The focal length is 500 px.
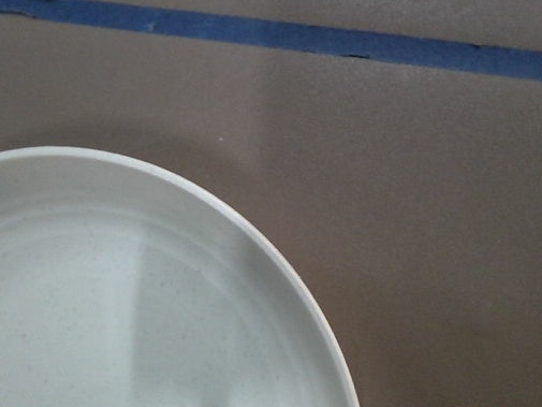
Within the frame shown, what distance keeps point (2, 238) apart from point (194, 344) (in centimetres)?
7.8

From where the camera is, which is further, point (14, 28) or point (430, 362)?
point (14, 28)

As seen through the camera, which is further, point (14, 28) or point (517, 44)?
point (14, 28)

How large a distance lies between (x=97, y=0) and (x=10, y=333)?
12.7 centimetres

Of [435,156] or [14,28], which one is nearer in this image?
[435,156]

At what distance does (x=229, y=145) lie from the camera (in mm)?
180

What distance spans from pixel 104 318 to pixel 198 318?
3.4 cm

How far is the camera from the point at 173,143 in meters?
0.183

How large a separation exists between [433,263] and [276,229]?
0.055 meters

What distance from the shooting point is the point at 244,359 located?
0.168m

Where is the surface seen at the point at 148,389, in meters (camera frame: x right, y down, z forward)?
(-0.042, 0.064, 0.174)

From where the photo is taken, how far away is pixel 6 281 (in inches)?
7.14

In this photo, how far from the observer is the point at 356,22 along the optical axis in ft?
0.574

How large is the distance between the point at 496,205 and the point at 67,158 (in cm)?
14.3

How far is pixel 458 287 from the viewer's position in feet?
0.546

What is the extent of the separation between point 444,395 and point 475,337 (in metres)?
0.022

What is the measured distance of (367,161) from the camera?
17.3cm

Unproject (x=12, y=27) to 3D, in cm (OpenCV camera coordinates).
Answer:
(-10.0, -6.8, 19.4)

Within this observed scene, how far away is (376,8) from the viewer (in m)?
0.174

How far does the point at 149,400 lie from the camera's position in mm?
174

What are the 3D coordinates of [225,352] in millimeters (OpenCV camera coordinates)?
(-15, 51, 170)
